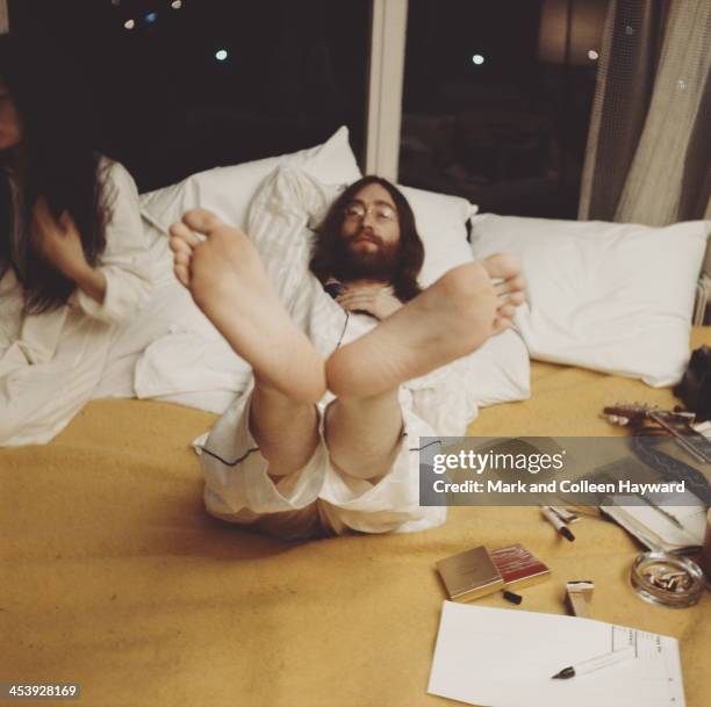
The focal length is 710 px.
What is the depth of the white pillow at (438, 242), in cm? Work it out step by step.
Opposite edges: (423, 190), (423, 287)
True size across the view ≈ 27.8 cm
Size in pixels = 287 - 190 = 97 px
Depth = focal length × true size / size in pixels = 710 × 27.8 / 97 = 203.5 cm
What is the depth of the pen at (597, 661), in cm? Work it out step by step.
Opposite edges: (551, 679), (634, 651)
True size across the view ≈ 11.7 cm
Size in pixels = √((634 - 551)² + (679 - 651)²) = 88 px
Depth = focal length × true size / size in pixels = 710 × 11.7 / 88 = 94.4 cm
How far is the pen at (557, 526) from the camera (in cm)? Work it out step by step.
Opposite edges: (544, 507), (574, 540)
True size across the view ≈ 7.8 cm
Size in pixels = √((574 - 544)² + (540 - 507)²) = 45 px
Depth = focal length × true size / size in pixels = 710 × 7.8 / 45 = 123.1 cm
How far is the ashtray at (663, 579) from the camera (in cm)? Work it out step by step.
Opposite edges: (630, 579), (704, 579)
True size across the view ≈ 11.6 cm
Size in pixels = 704 - 630 = 74 px
Depth = focal length × true size / size in pixels = 710 × 11.6 / 74 = 111.3 cm
